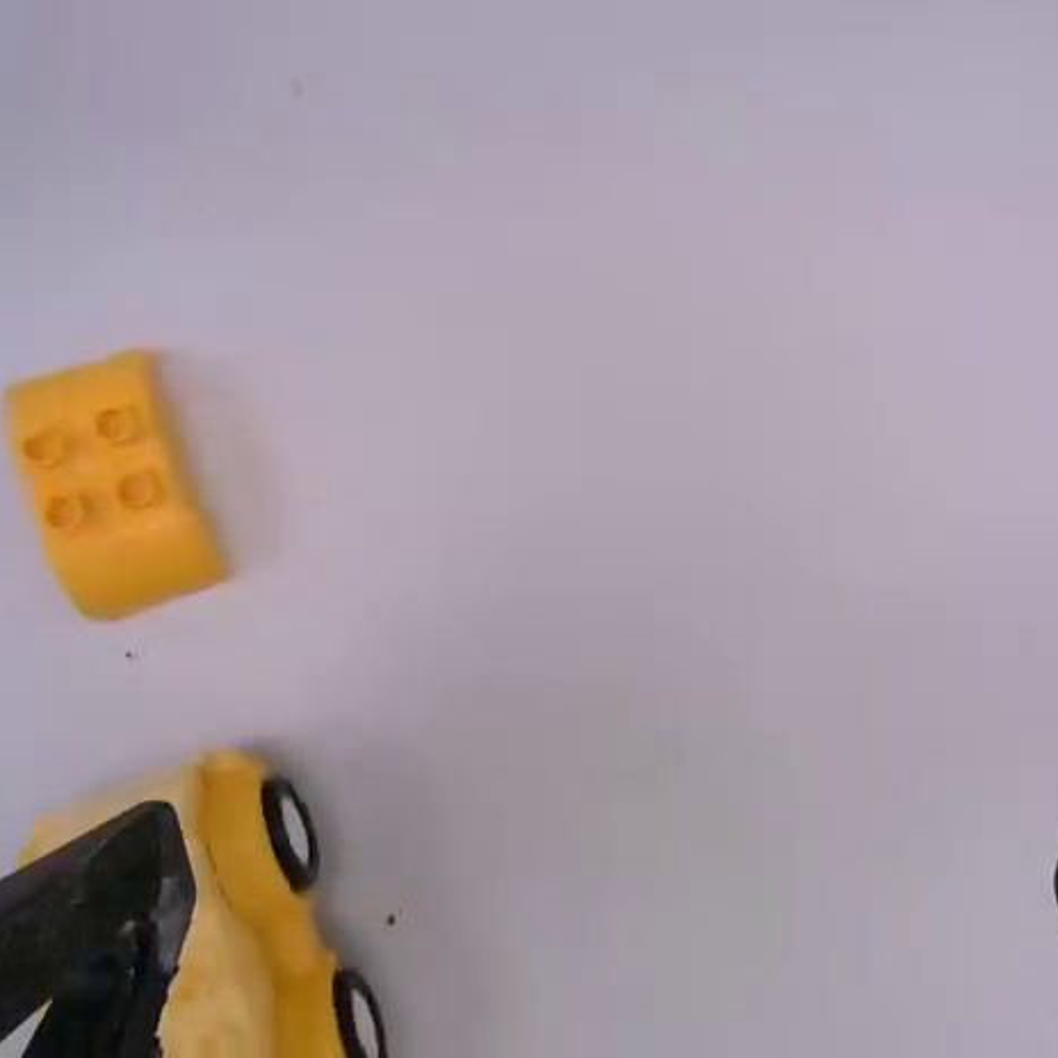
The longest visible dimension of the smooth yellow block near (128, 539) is 56 millimeters.
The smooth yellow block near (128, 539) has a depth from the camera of 198 millimeters.
